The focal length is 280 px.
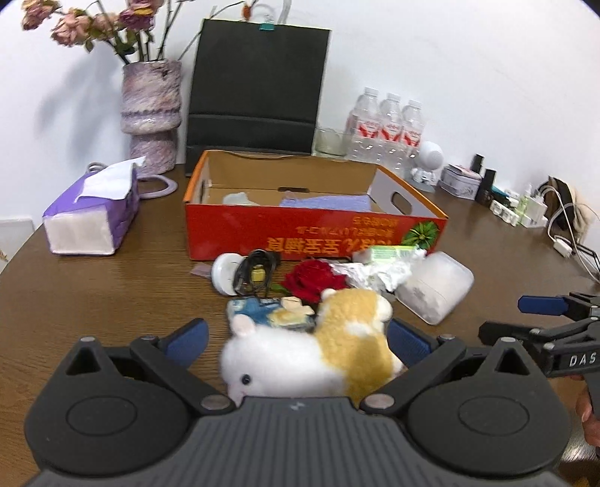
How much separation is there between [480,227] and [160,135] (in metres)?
0.72

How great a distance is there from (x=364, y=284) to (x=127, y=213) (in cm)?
30.6

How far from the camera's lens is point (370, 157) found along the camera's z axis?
637 mm

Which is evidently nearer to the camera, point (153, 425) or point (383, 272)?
point (153, 425)

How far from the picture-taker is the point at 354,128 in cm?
59.9

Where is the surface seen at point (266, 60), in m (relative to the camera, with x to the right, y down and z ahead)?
(-0.059, -0.361, 0.436)

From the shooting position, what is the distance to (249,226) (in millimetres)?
287

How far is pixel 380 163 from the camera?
652 mm

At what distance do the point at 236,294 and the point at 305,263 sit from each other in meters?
0.07

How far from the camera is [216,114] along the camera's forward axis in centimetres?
47.5

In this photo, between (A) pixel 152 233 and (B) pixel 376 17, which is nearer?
(A) pixel 152 233

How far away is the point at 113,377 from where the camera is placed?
5.9 centimetres

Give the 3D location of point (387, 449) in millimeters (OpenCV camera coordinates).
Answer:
(18, 39, 43)

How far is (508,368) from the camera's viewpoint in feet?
0.23

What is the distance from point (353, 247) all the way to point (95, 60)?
2.358ft

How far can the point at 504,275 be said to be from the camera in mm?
377

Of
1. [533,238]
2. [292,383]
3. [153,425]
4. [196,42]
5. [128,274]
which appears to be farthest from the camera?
[533,238]
